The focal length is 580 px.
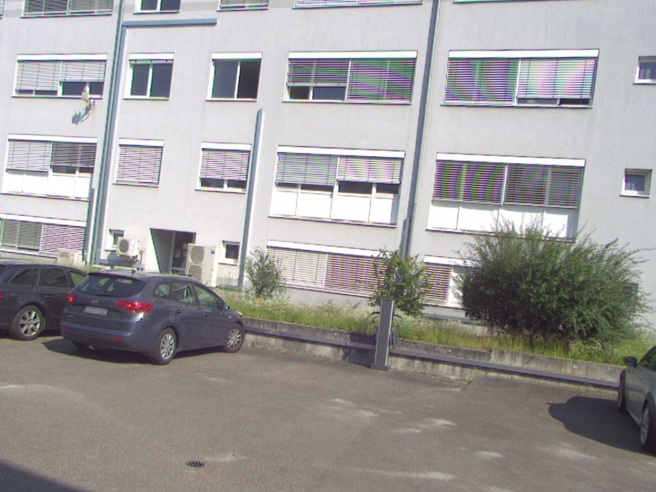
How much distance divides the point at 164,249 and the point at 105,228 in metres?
2.26

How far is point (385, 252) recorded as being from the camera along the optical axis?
1637cm

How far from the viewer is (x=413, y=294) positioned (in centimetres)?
1563

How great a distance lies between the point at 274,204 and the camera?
19660mm

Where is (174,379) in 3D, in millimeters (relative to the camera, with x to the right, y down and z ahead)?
(-2265, 1887, 8298)

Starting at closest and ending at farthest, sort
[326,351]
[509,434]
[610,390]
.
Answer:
[509,434] → [610,390] → [326,351]

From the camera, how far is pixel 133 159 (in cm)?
2121

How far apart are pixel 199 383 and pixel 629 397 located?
6.85 meters

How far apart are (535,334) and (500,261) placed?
199cm

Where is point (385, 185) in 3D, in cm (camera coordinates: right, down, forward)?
(215, -216, 2224)

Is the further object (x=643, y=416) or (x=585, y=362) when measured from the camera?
(x=585, y=362)

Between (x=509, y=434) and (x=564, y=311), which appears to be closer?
(x=509, y=434)

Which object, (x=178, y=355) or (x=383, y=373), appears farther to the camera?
(x=383, y=373)

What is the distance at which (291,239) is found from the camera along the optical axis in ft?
63.2

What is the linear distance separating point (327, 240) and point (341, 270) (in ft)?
3.42

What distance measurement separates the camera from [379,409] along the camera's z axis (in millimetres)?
8127

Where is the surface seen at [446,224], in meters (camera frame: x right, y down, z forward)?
(3.63, -0.62, 18.21)

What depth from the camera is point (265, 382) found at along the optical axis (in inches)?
355

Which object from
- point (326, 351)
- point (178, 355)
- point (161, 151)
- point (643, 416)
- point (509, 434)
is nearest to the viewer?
point (509, 434)

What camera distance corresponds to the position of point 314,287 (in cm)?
1899

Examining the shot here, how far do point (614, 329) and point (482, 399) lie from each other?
4.43 m

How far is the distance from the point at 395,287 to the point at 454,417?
324 inches

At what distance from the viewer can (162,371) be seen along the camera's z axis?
881cm
